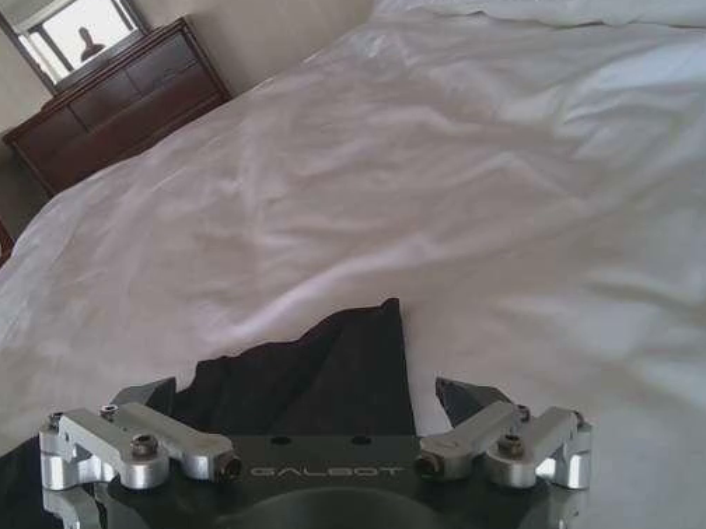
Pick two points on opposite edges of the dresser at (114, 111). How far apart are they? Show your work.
True size: about 113.2 cm
Edge pixels: (27, 165), (205, 56)
Size in pixels = sqrt((205 - 27)^2 + (165 - 56)^2) = 209 px
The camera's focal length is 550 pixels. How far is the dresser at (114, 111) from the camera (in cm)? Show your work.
Distance = focal length * true size / size in pixels = 550 * 113.2 / 209 = 297.9 cm
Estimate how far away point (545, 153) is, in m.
0.450
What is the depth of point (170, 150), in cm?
127.1
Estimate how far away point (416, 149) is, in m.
0.581
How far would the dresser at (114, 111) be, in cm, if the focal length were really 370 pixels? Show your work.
Distance = focal length * true size / size in pixels = 370 * 113.2 / 209 = 200.4 cm
